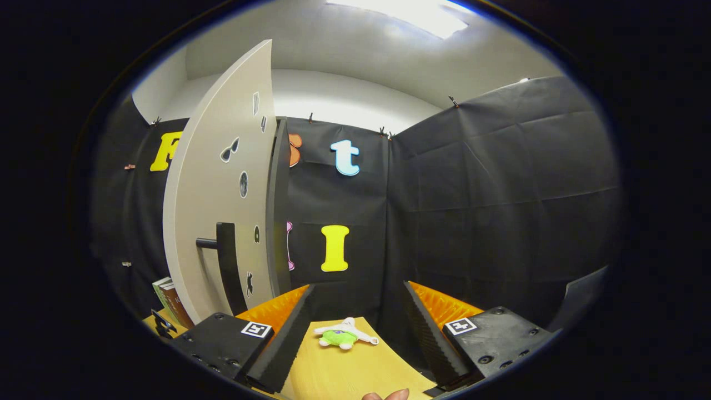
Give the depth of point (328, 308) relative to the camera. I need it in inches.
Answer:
Depth: 8 inches.
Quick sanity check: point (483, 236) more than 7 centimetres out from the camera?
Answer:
Yes
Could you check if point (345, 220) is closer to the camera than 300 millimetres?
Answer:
Yes
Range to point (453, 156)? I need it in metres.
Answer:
It's roughly 0.15 metres from the lens.
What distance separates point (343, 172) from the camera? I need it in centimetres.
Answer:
Estimated at 22 centimetres.
